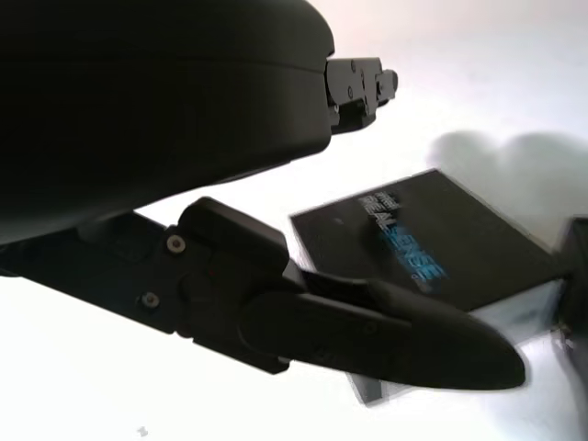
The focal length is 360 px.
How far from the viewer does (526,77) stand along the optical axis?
245mm

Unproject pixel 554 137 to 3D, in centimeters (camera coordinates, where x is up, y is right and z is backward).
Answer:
(5.3, 16.9, -23.1)

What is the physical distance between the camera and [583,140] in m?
0.227

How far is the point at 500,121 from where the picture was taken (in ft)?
0.783

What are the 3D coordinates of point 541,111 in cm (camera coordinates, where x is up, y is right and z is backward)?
(7.1, 16.5, -23.7)

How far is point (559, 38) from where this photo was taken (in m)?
0.246

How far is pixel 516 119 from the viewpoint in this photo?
0.238 m

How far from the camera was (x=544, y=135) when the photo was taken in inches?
9.14

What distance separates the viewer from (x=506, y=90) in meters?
0.245

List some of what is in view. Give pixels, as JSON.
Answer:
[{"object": "black lid", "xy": [432, 243]}]

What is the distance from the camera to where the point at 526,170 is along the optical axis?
225 mm
